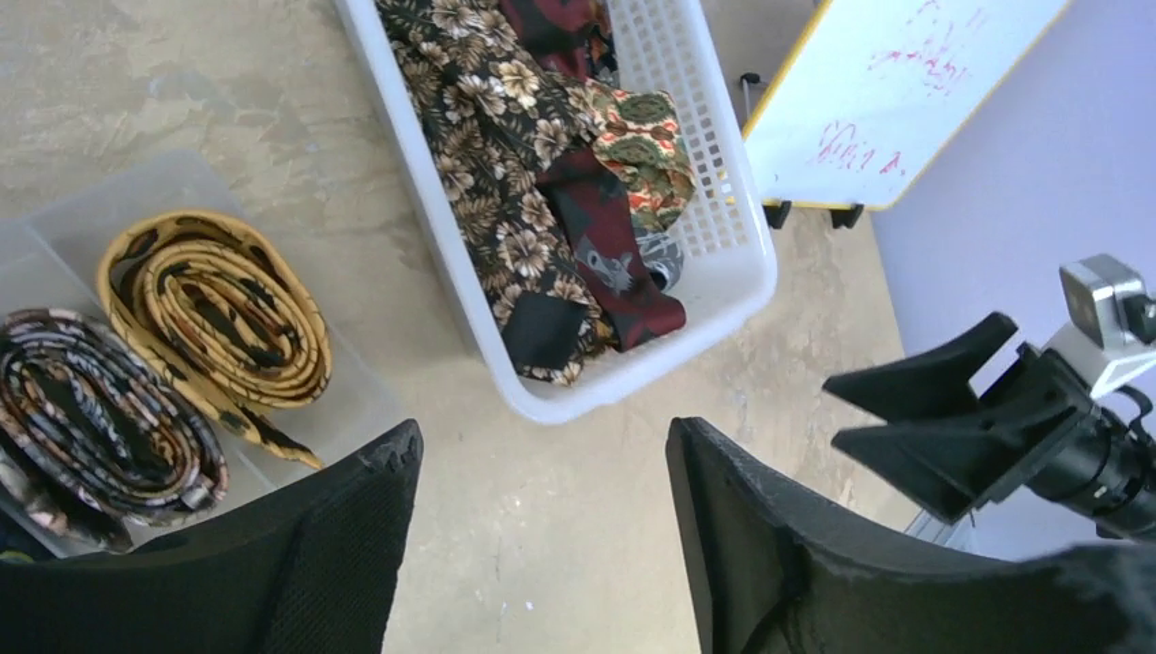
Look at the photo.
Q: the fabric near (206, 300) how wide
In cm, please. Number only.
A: 7.2
